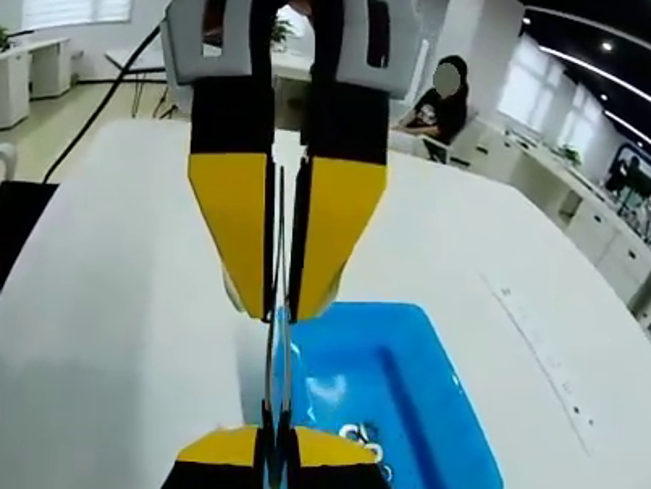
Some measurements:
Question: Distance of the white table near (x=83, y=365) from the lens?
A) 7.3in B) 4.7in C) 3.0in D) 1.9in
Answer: A

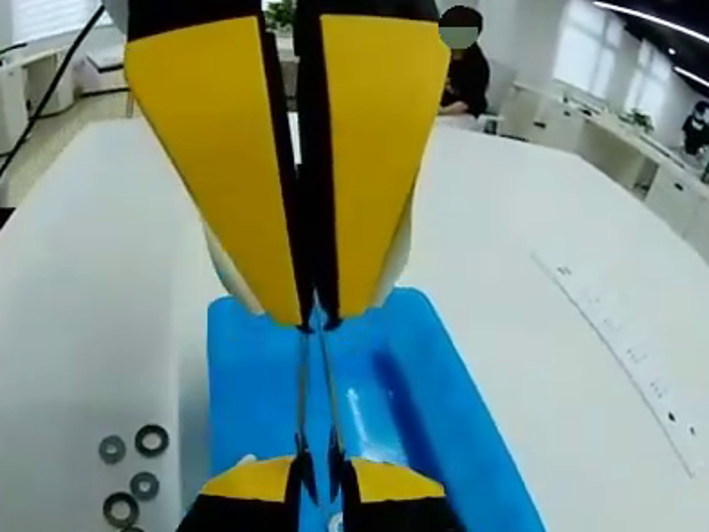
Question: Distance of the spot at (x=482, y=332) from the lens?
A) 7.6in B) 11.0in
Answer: B

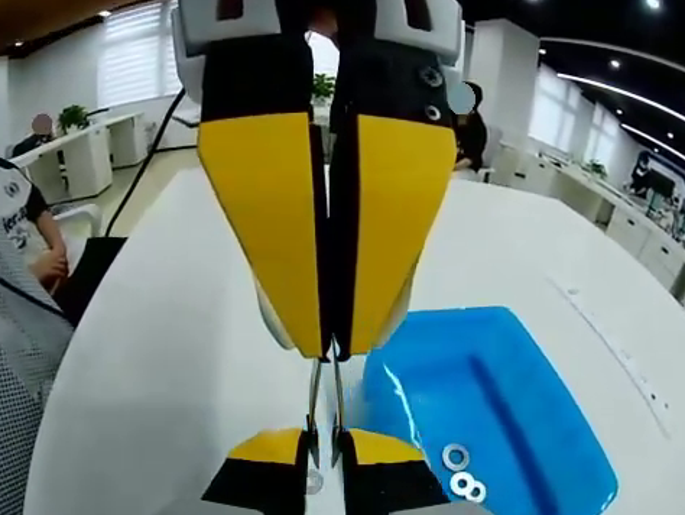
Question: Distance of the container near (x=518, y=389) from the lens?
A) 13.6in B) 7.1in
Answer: B

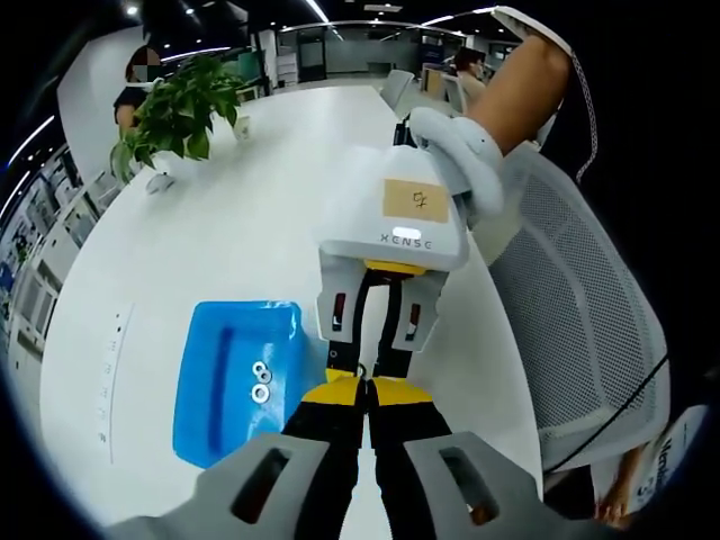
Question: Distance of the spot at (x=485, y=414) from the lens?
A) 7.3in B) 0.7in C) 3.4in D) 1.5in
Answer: A

